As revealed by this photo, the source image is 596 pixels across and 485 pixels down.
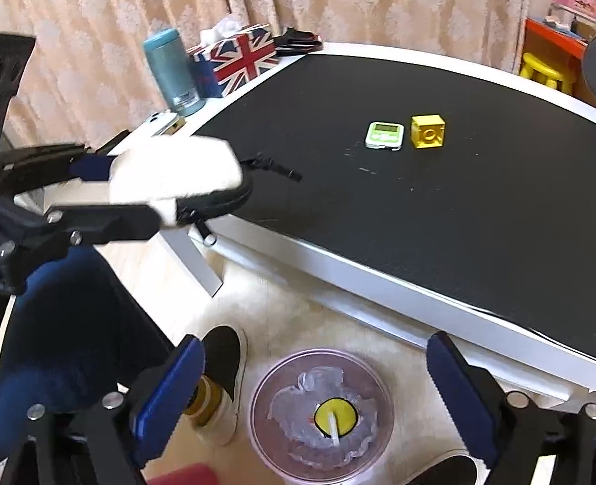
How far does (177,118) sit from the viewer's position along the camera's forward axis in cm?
44.0

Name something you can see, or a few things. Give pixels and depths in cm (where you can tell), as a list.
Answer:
- round clear bin [258,421]
- green timer [385,135]: 32.1 cm
- yellow block [429,132]: 29.8 cm
- straw [333,432]: 46.5 cm

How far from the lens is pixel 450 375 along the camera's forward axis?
0.09 m

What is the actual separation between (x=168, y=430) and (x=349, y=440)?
19.29 inches

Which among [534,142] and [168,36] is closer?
[534,142]

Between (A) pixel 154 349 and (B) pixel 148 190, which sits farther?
(A) pixel 154 349

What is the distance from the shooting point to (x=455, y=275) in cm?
21.0

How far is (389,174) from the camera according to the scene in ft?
0.95

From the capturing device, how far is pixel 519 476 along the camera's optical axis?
37mm

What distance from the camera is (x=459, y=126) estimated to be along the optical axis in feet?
1.07

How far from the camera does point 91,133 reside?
1265 millimetres

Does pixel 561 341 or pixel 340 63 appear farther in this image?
pixel 340 63

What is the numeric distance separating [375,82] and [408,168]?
0.752 feet

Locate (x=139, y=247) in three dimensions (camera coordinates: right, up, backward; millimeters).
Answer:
(-560, -11, -973)

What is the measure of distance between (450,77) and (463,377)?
51.9 cm

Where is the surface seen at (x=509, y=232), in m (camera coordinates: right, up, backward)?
(0.186, 0.011, -0.222)

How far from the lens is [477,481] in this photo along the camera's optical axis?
38.0cm

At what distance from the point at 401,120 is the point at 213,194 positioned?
0.30m
